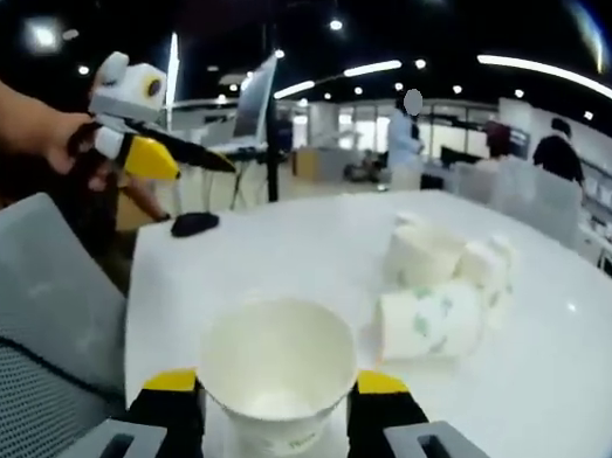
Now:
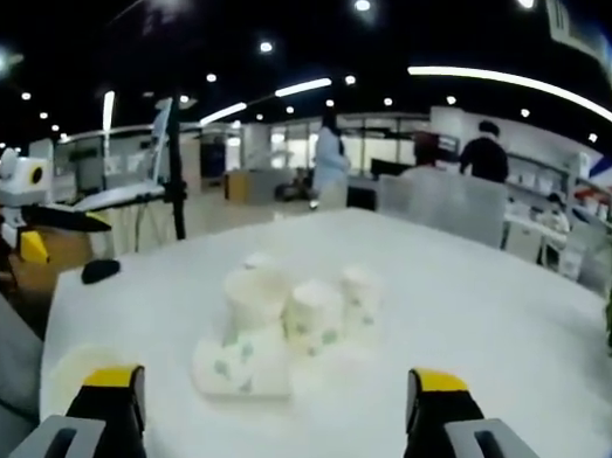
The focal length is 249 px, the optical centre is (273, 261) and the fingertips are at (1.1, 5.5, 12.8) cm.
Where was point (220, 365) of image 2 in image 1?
[419, 320]
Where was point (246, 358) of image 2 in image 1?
[447, 311]
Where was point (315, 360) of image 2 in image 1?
[485, 322]
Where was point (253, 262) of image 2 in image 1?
[406, 216]
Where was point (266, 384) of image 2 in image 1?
[454, 343]
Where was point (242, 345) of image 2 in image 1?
[440, 297]
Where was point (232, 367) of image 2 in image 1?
[431, 322]
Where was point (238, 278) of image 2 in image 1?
[404, 230]
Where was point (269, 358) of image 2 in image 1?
[466, 311]
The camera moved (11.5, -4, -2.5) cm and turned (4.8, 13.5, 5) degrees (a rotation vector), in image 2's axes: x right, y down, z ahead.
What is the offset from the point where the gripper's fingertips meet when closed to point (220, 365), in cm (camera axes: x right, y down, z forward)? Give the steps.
Same point in image 1: (419, 320)
Lens distortion: too large to triangulate
Depth by eye: about 19.5 cm
Right of the camera: about -4.6 cm
Down from the camera: about 8.9 cm
Offset = (right, down, depth) - fingertips = (-4.6, 8.9, 19.5) - (1.1, 5.5, 12.8) = (-5.7, 3.4, 6.7) cm
If I closed now, would that point be between the fingertips? no
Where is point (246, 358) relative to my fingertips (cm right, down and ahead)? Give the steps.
Same point in image 1: (447, 311)
Lens distortion: too large to triangulate
Depth by eye: about 19.5 cm
Right of the camera: about -2.3 cm
Down from the camera: about 8.1 cm
Offset = (right, down, depth) - fingertips = (-2.3, 8.1, 19.5) - (1.1, 5.5, 12.8) = (-3.4, 2.6, 6.7) cm
If I closed now, would that point be between the fingertips? no
